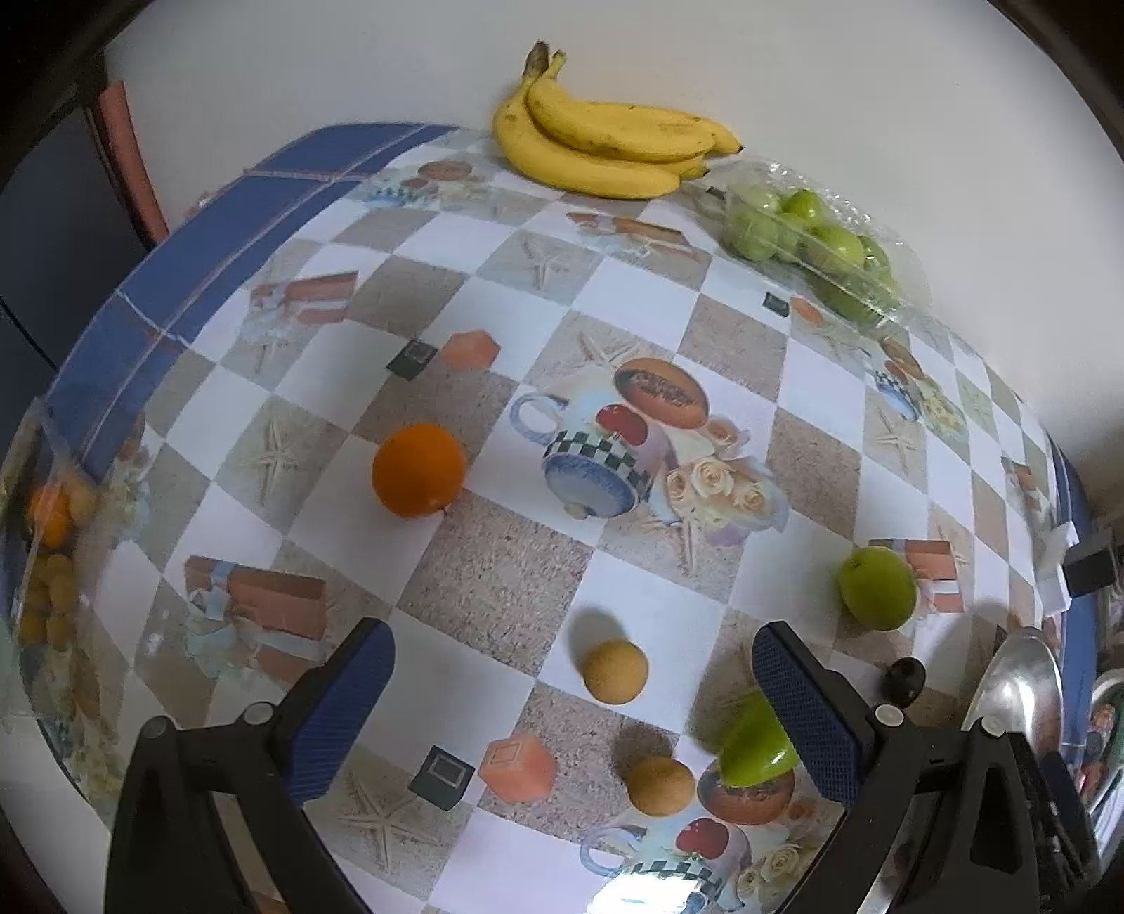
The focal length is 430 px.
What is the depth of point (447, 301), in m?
0.228
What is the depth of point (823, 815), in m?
0.143
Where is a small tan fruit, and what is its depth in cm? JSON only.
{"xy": [615, 670], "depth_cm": 14.8}
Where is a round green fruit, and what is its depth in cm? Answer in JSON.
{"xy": [877, 588], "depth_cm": 15.9}
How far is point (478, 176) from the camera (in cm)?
29.3
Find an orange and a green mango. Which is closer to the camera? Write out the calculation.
Orange: at (419, 470), depth ≈ 15.5 cm
Green mango: at (756, 749), depth ≈ 13.2 cm
Comparison: 13.2 < 15.5
Answer: green mango
